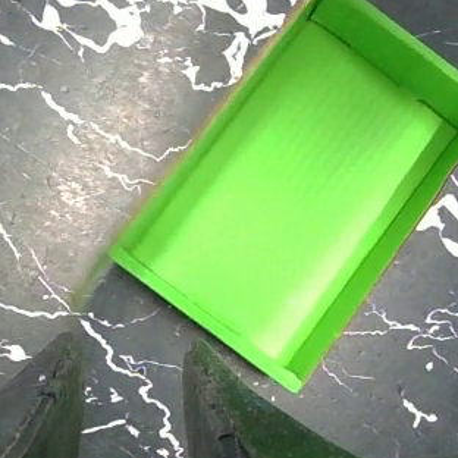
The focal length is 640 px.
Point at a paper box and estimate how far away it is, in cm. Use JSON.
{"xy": [270, 228], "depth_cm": 25.0}
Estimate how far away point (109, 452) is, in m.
0.249
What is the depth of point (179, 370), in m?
0.251
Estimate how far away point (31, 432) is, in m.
0.088
